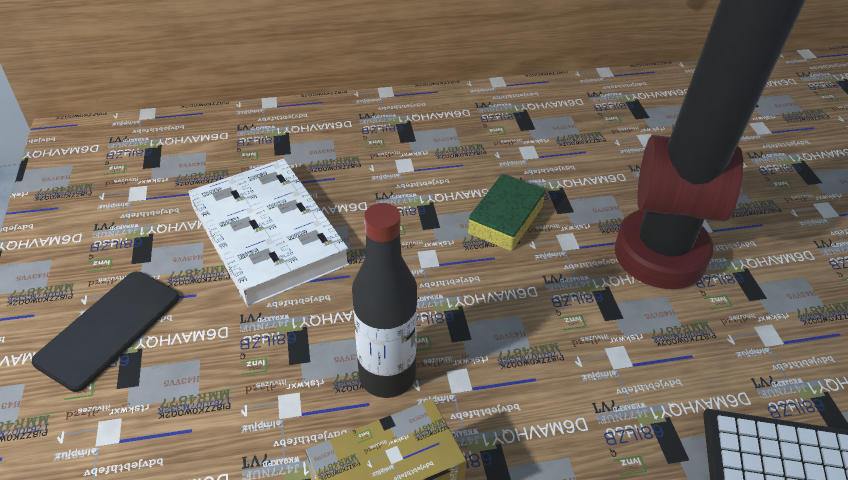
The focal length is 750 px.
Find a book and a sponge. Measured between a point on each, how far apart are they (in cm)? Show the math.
Book: pixel (268, 231), depth ≈ 89.0 cm
Sponge: pixel (506, 211), depth ≈ 91.9 cm
Gap in the image plane ≈ 28.7 cm
Depth gap = 91.9 − 89.0 = 2.9 cm
Total distance = √(gap in the image plane² + depth gap²) = √(28.7² + 2.9²) = 28.8 cm
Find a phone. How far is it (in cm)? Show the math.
Pixel: (105, 331)
Edge pixels: (52, 378), (157, 281)
Apparent span = √((157 − 52)² + (378 − 281)²) = 143 px
Real span ≈ 15.0 cm
Depth = focal length × real span ÷ apparent span = 750 × 15.0 ÷ 143 = 78.7 cm
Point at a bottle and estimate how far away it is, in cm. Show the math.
Pixel: (385, 308)
Edge pixels: (353, 300), (416, 300)
Apparent span = 416 − 353 = 63 px
Real span ≈ 5.7 cm
Depth = focal length × real span ÷ apparent span = 750 × 5.7 ÷ 63 = 67.9 cm
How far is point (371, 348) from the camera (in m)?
0.710
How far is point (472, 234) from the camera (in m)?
0.929
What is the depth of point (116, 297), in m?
0.842
